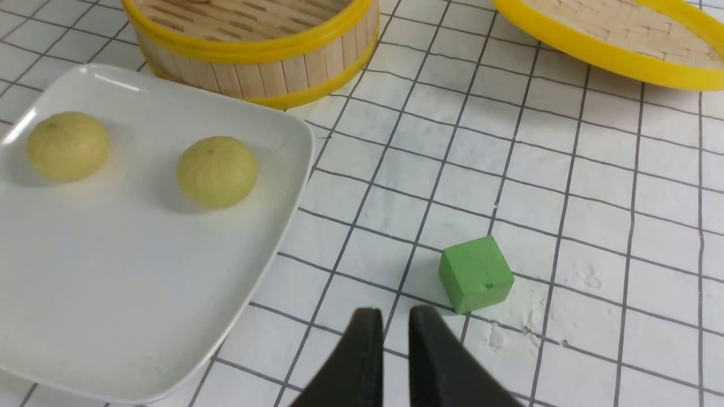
Need depth of the green cube located at (477, 275) from the camera. I need it in millimeters. Number only.
308
Need depth of the plate located at (271, 142) from the camera. I need it in millimeters. Number only.
403
Need depth of the surface at (388, 168) from the camera. I need it in millimeters. Number only.
400
